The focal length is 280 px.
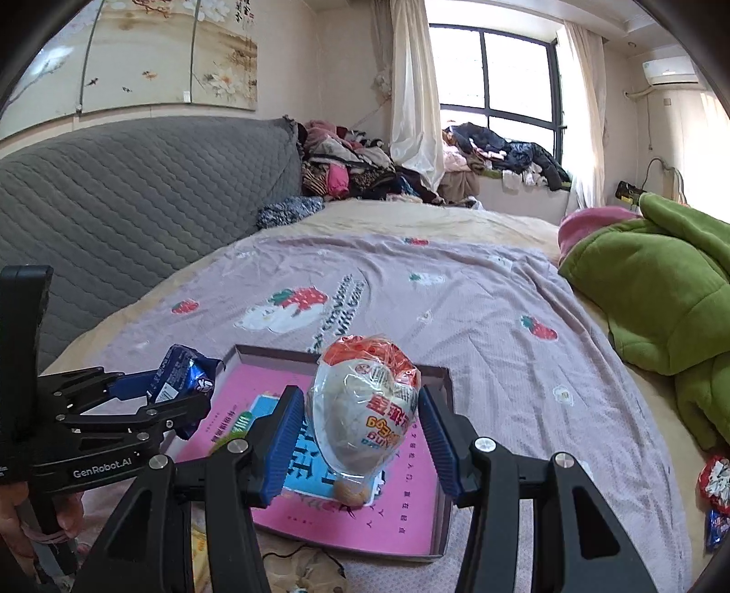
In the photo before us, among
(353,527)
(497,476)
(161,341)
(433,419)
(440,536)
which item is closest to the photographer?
(497,476)

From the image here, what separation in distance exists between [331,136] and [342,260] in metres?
1.46

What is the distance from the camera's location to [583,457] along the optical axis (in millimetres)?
217

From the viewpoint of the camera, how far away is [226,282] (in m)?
0.62

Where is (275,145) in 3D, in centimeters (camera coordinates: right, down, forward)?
(-48.2, -97.1, 129.2)

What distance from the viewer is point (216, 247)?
3.162 ft

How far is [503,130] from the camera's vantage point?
91.55 inches

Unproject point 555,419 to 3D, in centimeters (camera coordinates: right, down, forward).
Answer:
(24.1, 12.5, 27.2)

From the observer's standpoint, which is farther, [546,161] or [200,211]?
[546,161]

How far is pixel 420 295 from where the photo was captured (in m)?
0.54

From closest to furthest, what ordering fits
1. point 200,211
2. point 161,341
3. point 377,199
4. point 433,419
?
point 433,419 → point 161,341 → point 200,211 → point 377,199

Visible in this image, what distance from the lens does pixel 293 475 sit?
0.812 ft

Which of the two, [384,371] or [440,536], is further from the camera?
[440,536]

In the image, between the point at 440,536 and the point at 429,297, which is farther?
the point at 429,297

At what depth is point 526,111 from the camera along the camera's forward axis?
2.11 metres

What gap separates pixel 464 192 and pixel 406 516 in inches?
102.39

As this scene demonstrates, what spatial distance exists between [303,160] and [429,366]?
1.76 metres

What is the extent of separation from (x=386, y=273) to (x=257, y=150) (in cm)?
108.4

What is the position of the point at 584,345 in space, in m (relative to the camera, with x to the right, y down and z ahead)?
(0.379, 0.045, 0.366)

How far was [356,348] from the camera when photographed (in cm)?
12.6

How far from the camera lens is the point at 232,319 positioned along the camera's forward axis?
0.49 meters

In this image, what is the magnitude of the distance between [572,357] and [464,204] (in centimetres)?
199.4

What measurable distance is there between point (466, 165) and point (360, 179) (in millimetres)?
1159
